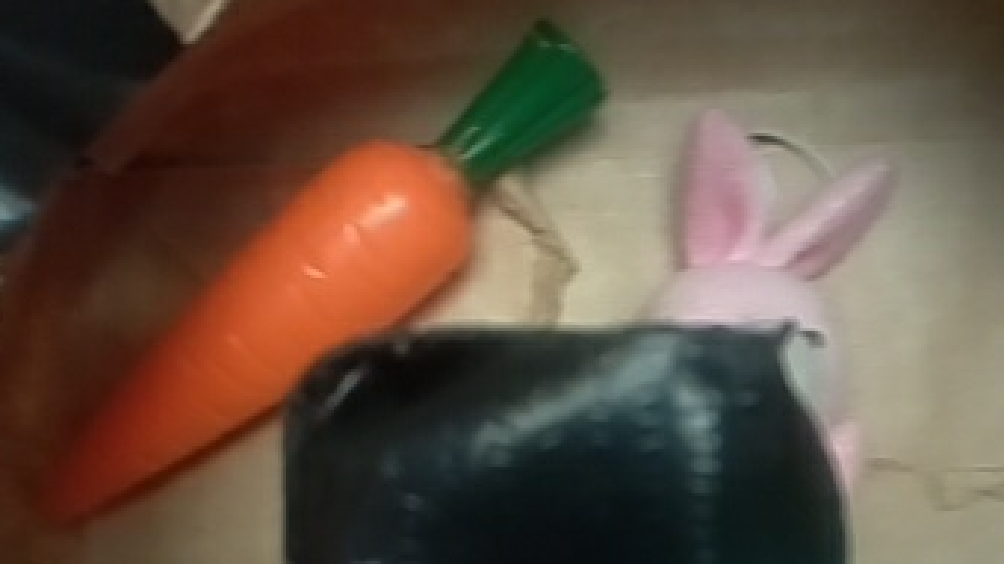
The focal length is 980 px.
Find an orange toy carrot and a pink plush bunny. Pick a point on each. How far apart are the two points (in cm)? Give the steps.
Orange toy carrot: at (290, 314), depth ≈ 17.0 cm
Pink plush bunny: at (766, 261), depth ≈ 17.5 cm
Gap across the image ≈ 8.5 cm
Depth gap = 17.5 − 17.0 = 0.5 cm
Distance = √(gap across the image² + depth gap²) = √(8.5² + 0.5²) = 8.5 cm
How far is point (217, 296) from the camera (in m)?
0.173
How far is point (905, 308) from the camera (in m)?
0.185
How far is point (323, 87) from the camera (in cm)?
18.8
